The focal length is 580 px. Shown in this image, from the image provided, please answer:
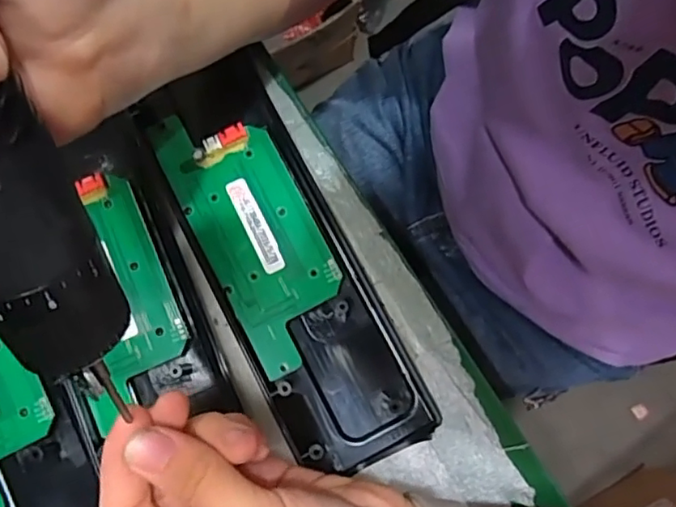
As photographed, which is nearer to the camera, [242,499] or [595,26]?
[242,499]

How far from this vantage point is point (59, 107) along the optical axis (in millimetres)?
145

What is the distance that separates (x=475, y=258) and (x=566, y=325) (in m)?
0.080

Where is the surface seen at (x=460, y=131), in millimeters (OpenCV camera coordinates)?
(85, -85, 408)

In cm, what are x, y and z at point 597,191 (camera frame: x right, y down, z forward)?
(13.9, -3.3, 31.6)

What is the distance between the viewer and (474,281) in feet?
1.470

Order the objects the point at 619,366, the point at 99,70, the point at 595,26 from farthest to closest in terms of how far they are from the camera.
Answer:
the point at 619,366 > the point at 595,26 > the point at 99,70

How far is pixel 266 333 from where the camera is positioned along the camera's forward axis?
0.273 metres

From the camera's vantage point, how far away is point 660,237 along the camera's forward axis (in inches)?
11.35

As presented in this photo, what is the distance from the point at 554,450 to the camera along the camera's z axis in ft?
3.555

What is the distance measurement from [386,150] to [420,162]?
1.13 inches

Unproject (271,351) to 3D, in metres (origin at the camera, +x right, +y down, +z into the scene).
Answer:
(-0.031, 0.046, 0.273)

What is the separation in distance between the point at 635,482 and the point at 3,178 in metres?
1.109

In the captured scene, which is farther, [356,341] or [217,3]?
[356,341]

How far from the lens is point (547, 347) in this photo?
442mm

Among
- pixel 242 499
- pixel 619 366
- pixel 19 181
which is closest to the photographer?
pixel 19 181

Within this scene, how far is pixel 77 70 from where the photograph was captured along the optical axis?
0.464ft

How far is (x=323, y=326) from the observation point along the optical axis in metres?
0.284

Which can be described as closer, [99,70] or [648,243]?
[99,70]

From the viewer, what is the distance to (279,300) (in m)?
0.276

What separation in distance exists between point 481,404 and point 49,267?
8.51 inches

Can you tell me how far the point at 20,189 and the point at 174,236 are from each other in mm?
158

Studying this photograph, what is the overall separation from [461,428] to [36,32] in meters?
0.241
